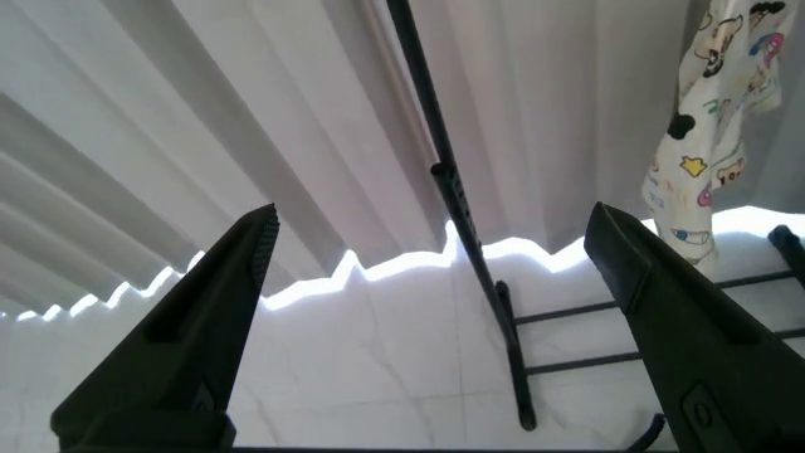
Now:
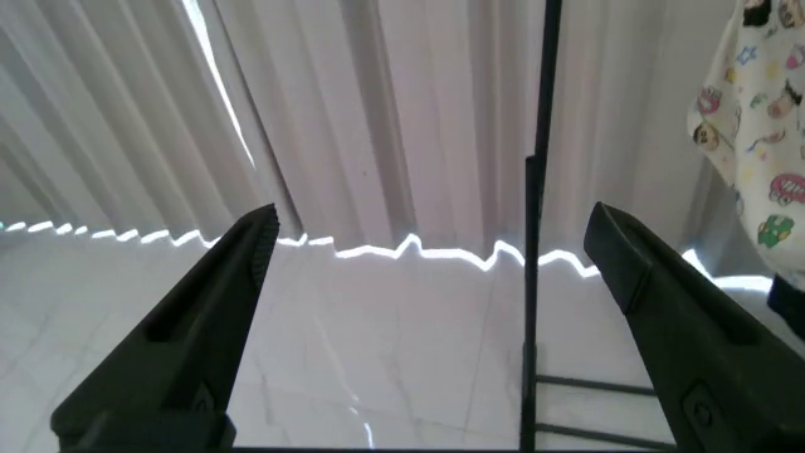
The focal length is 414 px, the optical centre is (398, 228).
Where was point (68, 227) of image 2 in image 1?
out of view
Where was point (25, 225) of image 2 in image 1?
out of view
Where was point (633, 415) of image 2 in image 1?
[613, 330]
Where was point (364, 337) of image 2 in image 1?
[339, 331]
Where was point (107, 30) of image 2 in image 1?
out of view
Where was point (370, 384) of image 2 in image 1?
[360, 377]
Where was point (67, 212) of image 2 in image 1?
out of view
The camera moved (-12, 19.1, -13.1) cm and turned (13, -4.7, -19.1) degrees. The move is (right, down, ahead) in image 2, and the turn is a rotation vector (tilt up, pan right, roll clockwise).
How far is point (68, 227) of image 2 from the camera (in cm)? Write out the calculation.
Match in image 1: out of view, so can't triangulate
Depth by eye ≈ 203.8 cm
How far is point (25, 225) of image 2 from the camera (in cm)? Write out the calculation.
Match in image 1: out of view, so can't triangulate
Depth by eye ≈ 212.4 cm
